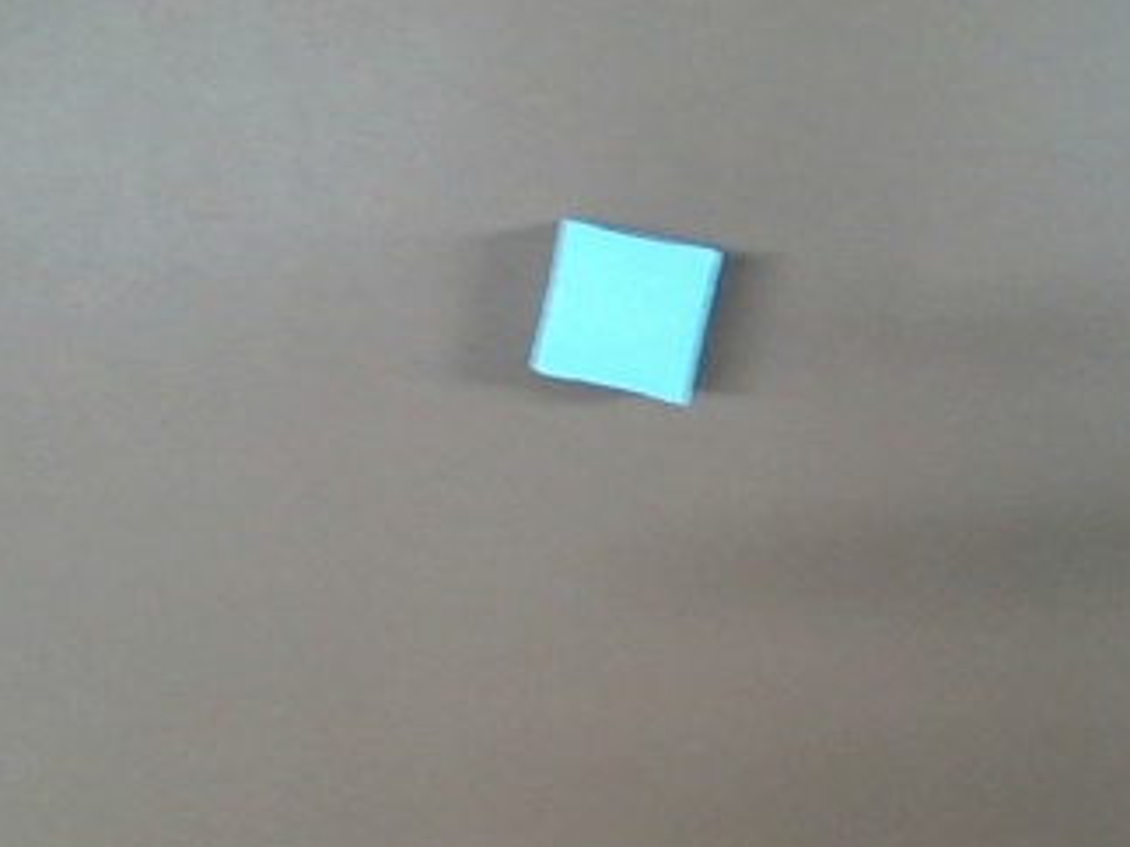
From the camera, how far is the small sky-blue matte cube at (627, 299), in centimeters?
51.0 centimeters
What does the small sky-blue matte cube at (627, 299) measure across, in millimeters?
61 millimeters
